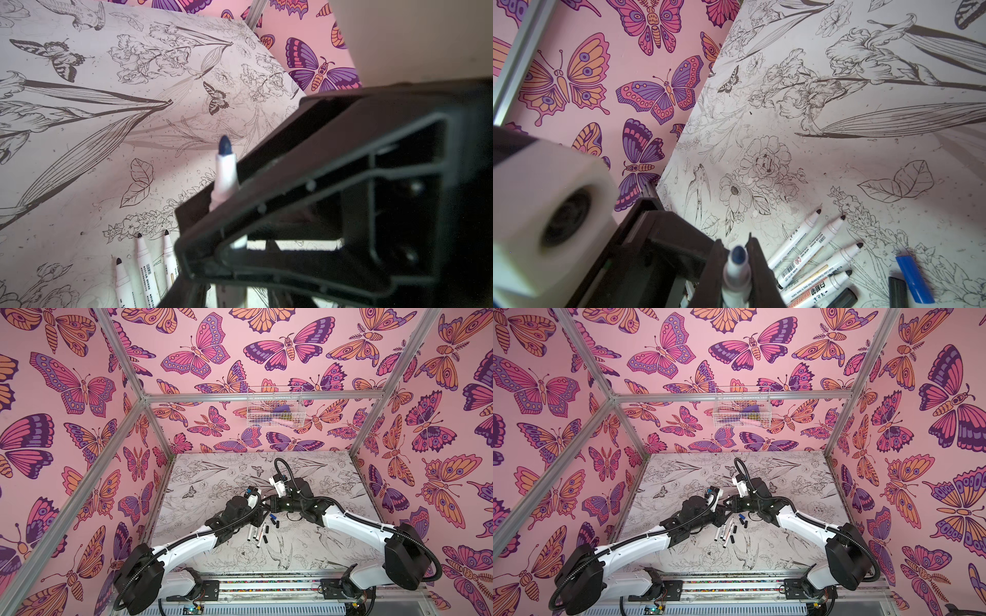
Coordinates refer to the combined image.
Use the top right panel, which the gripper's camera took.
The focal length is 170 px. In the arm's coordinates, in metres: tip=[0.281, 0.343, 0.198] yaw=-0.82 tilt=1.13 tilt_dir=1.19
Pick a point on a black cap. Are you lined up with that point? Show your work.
Black cap: at (896, 293)
Spot straight below the gripper: (732, 248)
Error right in the picture ≈ 0.051 m
Error up in the picture ≈ -0.035 m
Picture right, in the arm's axes = (cos(yaw), sin(yaw)) = (cos(-0.82), sin(-0.82)) = (0.682, -0.731)
Picture up, in the arm's axes = (-sin(yaw), cos(yaw)) = (0.731, 0.682)
Move = error right · picture right + error up · picture up = 0.051 · (0.682, -0.731) + (-0.035) · (0.731, 0.682) = (0.009, -0.061) m
New position = tip + move = (0.281, 0.343) + (0.009, -0.061) = (0.290, 0.282) m
Length of the move = √(0.009² + (-0.061)²) = 0.062 m
Lined up (within 0.02 m)? 0.062 ≥ 0.02, so no
